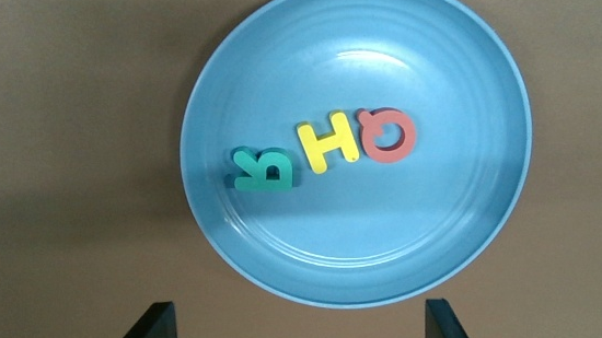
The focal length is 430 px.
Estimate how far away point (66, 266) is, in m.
0.270
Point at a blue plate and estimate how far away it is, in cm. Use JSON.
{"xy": [356, 248], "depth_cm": 27.7}
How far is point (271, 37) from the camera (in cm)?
22.4
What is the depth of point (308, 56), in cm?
23.5
